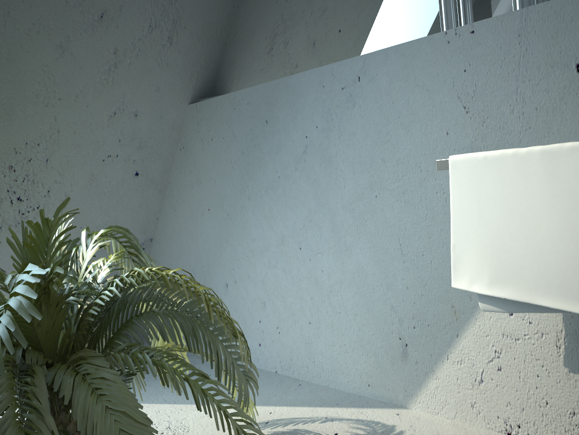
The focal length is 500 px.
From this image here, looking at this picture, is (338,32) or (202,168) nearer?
(338,32)

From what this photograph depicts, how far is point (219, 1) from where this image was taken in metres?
2.09

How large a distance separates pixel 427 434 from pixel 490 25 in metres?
1.24

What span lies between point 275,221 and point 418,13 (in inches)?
36.7

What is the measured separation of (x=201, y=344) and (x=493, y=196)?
819 millimetres

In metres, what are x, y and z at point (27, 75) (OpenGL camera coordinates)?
(-0.91, 0.49, -1.73)

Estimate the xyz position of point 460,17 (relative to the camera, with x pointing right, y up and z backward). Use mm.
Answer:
(524, 613, -1537)

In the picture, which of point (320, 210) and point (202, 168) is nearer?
point (320, 210)

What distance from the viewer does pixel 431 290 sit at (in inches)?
64.1

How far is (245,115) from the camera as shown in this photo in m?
2.07

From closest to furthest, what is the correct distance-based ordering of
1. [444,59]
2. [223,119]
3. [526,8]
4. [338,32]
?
1. [526,8]
2. [444,59]
3. [338,32]
4. [223,119]

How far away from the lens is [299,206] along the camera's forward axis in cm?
195

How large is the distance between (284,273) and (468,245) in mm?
925

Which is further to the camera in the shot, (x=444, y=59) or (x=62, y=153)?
(x=62, y=153)

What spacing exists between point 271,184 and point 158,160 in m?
0.67

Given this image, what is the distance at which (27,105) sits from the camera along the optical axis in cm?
180

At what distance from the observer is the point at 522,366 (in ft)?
4.82

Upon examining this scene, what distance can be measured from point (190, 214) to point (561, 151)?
5.62 ft

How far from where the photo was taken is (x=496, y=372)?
5.01 ft

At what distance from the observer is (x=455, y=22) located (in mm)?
1482

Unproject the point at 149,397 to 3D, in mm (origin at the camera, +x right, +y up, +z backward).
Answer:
(-593, -764, -2126)

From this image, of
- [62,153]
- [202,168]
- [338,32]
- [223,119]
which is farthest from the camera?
[202,168]

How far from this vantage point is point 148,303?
1273mm
